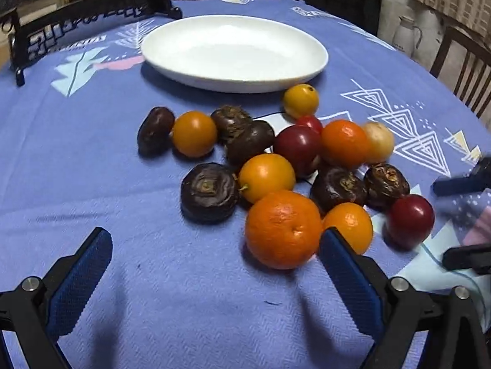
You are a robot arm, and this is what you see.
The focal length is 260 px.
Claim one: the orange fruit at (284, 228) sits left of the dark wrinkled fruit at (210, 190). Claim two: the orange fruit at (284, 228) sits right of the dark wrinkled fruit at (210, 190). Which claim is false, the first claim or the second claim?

the first claim

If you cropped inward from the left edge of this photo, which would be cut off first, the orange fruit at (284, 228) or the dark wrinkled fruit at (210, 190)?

the dark wrinkled fruit

